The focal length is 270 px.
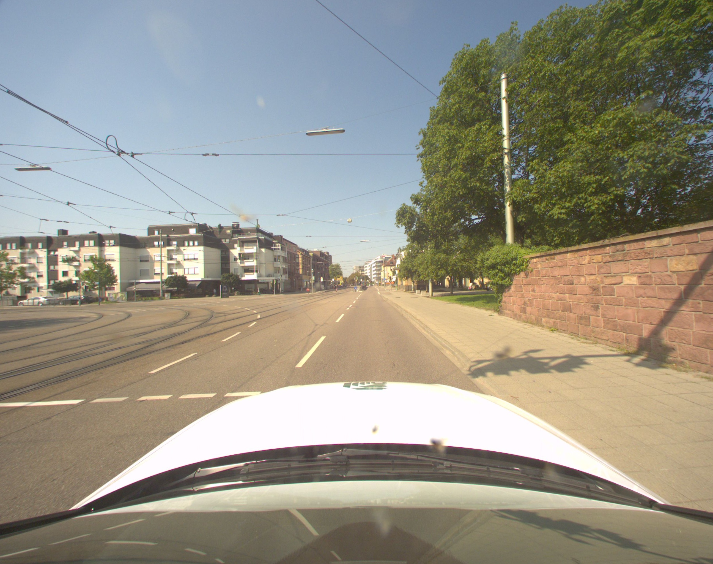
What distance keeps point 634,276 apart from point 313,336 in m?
7.29

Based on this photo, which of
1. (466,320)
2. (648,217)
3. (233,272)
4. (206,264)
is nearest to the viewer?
(466,320)

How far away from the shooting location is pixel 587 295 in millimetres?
5826

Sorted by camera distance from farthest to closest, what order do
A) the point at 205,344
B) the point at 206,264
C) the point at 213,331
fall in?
1. the point at 206,264
2. the point at 213,331
3. the point at 205,344

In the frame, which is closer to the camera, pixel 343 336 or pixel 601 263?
pixel 601 263

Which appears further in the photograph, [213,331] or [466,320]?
[213,331]

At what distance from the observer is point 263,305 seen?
22935 mm

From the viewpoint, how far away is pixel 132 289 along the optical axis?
42423mm

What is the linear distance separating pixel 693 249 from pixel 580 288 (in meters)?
2.24

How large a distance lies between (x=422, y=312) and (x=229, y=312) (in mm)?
12818

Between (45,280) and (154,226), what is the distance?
20353 mm

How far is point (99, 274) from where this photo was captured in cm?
4014

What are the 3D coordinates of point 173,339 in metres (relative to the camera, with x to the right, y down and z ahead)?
(-6.08, 1.89, 8.62)

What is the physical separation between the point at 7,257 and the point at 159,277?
1987cm

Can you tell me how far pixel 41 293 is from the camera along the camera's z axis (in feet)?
165

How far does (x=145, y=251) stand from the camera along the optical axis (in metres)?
53.3

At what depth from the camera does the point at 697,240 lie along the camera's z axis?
383cm

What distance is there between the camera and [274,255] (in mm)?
64202

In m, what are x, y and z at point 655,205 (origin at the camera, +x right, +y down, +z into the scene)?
(15.47, -3.90, 14.05)

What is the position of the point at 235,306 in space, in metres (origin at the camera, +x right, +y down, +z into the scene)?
(-10.82, 2.24, 23.00)

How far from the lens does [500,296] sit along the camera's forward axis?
9.68 meters

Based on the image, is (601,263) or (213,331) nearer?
(601,263)

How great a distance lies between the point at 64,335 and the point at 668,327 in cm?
1752
